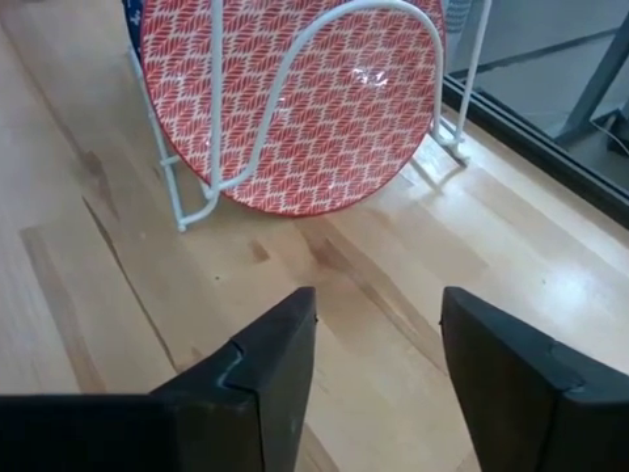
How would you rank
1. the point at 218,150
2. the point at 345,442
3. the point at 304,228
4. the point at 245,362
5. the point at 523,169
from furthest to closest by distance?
the point at 523,169, the point at 304,228, the point at 218,150, the point at 345,442, the point at 245,362

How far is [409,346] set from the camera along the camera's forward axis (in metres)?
0.264

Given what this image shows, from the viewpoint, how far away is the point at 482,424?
81 mm

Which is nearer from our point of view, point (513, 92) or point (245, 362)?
point (245, 362)

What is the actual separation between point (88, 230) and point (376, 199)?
0.214m

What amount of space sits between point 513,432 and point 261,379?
1.70 inches

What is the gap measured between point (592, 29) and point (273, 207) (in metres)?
3.628

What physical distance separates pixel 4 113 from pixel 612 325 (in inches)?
20.52

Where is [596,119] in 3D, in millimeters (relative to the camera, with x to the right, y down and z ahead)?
(1374, -565, 1951)

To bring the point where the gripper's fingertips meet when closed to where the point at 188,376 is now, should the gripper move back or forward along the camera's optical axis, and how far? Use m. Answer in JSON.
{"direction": "back", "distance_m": 0.042}

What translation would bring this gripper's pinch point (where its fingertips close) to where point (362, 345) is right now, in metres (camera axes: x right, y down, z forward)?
(0.009, 0.049, 0.155)

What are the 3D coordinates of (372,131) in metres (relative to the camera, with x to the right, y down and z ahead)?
(0.046, -0.081, 0.332)

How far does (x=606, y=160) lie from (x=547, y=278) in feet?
6.470

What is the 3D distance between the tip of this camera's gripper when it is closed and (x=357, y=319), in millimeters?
171

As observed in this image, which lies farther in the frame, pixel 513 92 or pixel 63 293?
pixel 513 92

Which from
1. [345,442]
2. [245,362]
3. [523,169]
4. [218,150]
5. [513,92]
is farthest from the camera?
[513,92]

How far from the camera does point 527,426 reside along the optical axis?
6.5cm

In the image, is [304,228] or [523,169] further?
[523,169]

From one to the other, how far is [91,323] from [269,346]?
0.754 feet

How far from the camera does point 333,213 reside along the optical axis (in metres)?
0.340

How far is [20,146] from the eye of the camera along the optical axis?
37.0 cm

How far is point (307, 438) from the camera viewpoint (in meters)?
0.225

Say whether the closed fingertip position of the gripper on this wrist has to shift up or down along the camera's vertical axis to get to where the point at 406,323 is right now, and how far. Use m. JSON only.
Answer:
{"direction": "down", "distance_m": 0.039}

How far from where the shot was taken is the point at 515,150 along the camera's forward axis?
41.1cm

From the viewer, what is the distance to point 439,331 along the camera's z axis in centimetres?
27.2

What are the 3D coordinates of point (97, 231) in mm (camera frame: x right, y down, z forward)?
(-151, -3, 314)

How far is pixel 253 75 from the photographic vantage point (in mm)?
286
